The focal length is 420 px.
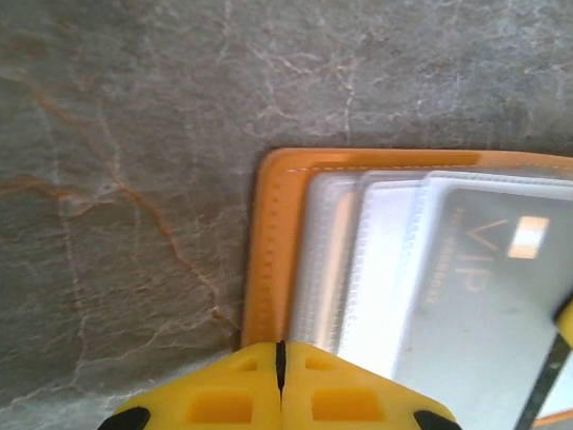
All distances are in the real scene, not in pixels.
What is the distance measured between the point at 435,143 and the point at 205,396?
0.250 ft

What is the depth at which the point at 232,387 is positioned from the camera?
0.071 meters

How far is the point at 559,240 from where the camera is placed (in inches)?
4.17

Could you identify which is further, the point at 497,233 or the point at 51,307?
the point at 497,233

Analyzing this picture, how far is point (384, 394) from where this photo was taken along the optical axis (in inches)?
2.70

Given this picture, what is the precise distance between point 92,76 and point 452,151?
0.269ft

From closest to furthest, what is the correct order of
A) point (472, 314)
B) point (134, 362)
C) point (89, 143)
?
1. point (89, 143)
2. point (134, 362)
3. point (472, 314)

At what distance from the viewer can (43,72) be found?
0.192ft

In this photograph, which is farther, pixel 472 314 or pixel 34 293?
pixel 472 314

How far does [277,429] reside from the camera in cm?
5.9

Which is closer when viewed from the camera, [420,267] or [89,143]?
[89,143]

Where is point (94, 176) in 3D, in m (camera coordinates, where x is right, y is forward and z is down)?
(-0.032, 0.068, -0.006)

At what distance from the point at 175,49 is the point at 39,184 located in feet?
0.101

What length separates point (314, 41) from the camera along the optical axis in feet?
0.250

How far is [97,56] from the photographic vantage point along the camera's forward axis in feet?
0.200

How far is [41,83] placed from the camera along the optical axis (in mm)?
59

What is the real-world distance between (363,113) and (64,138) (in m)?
0.058

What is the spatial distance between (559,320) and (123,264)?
115 millimetres

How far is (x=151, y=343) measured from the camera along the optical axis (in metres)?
0.087

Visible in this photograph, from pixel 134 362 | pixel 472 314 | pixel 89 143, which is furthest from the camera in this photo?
pixel 472 314

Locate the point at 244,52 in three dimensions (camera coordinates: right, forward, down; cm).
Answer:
(-0.7, 7.1, -2.8)

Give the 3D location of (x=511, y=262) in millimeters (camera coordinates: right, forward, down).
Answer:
(56, 105, 12)
